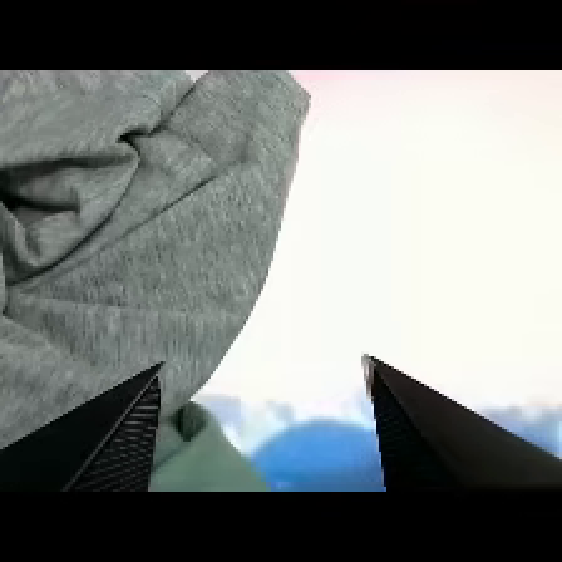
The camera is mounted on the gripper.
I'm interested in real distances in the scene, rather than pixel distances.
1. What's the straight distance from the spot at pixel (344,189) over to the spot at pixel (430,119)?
54 mm
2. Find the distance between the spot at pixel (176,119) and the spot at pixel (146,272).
94 mm
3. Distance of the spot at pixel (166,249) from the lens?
263 mm
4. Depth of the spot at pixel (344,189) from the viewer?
284 mm
